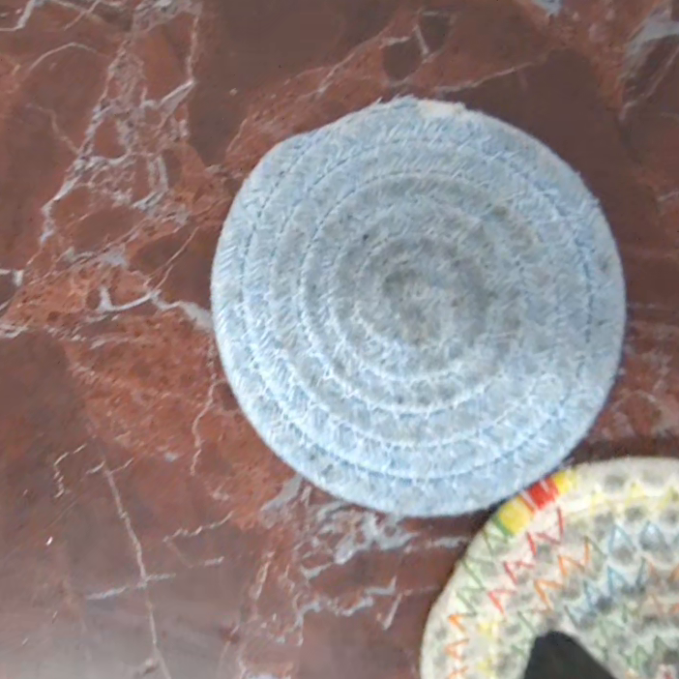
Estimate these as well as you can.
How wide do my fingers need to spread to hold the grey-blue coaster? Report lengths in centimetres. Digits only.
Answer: 10.7
